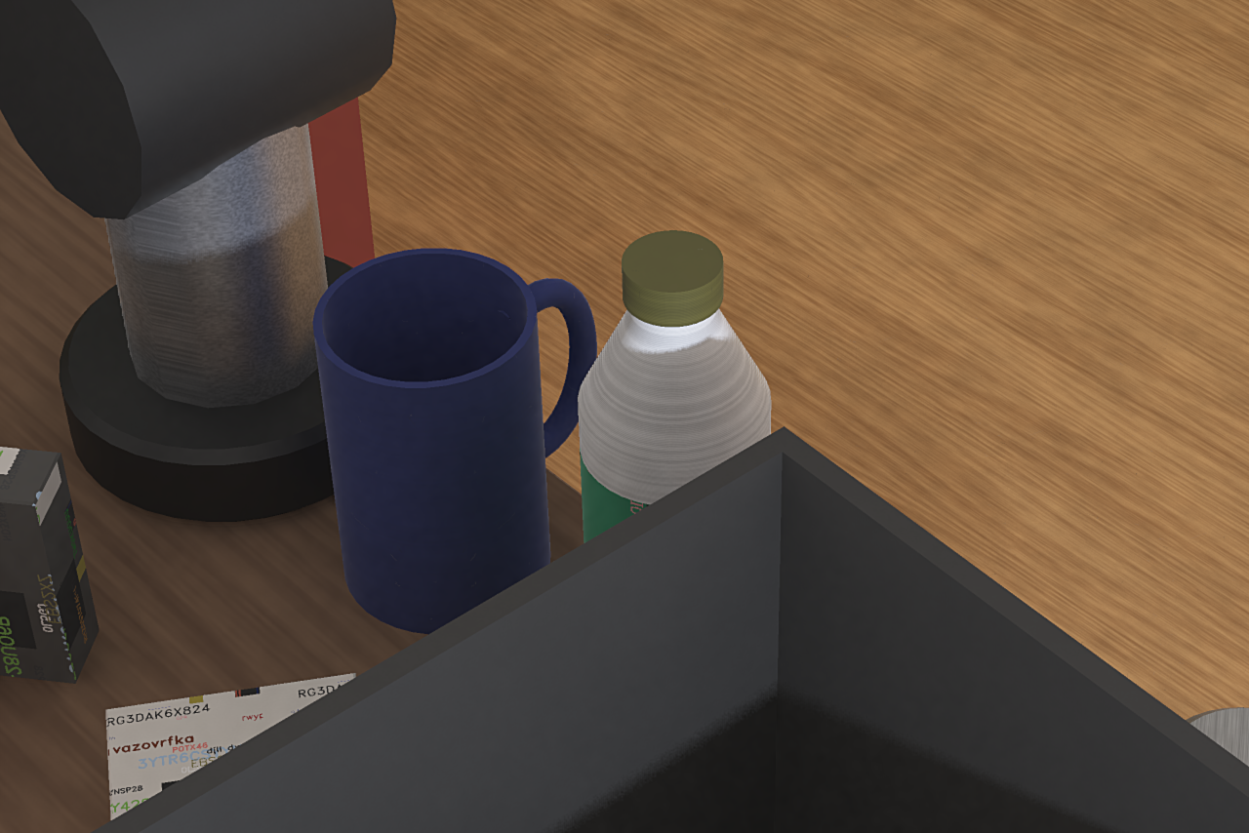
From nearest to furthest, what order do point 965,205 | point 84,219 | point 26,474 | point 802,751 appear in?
point 802,751
point 26,474
point 84,219
point 965,205

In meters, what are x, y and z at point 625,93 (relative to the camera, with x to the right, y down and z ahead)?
(0.001, -0.296, 2.452)

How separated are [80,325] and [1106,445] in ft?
4.000

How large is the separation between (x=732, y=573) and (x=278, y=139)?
25.5cm

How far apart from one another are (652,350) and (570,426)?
16.5 centimetres

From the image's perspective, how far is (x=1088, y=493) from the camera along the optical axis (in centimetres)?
203.1

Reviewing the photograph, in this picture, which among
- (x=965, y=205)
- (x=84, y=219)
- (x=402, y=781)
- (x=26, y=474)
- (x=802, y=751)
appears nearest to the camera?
(x=402, y=781)

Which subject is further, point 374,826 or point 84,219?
point 84,219

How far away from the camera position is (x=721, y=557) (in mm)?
739

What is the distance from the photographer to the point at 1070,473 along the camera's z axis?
204.8cm

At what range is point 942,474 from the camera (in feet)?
6.728

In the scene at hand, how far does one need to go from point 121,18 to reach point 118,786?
0.239 m

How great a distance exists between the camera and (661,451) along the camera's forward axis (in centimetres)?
80.0

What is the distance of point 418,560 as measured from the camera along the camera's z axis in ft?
2.946

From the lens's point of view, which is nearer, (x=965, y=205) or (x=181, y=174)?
(x=181, y=174)

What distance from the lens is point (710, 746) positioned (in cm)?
78.6

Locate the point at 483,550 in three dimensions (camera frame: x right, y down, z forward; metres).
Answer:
(-0.047, 0.045, 0.900)

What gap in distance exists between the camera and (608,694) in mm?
737

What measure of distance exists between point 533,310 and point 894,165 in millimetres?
1516

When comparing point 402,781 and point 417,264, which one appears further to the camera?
point 417,264

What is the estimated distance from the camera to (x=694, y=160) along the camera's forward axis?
237.0cm

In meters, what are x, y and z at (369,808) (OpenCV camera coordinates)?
(-0.066, 0.101, 0.691)

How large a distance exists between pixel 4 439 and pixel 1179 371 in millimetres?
1319
